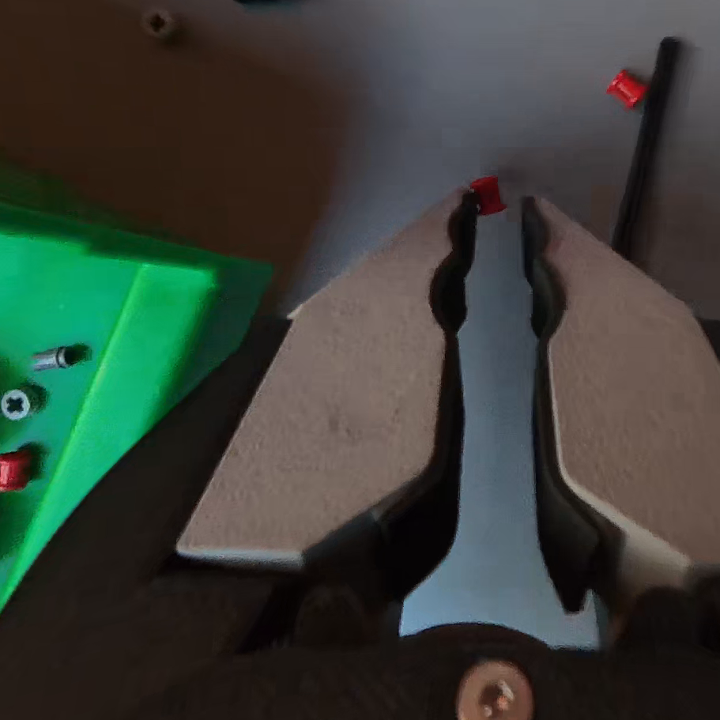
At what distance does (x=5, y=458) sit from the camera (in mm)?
189

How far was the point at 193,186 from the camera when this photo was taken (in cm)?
17.5

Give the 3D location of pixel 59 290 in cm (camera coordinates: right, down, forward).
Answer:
(-7.3, -2.2, 18.5)

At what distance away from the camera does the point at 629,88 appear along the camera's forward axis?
13.7cm

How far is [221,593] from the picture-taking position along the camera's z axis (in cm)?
7.0

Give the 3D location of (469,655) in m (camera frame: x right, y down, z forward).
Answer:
(0.010, 0.024, 0.057)

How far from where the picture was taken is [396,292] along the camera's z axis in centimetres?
10.1

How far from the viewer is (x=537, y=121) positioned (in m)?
0.150

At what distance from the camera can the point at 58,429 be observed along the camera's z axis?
0.191 m

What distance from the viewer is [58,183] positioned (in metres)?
0.181

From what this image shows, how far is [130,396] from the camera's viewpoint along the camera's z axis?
0.429 feet
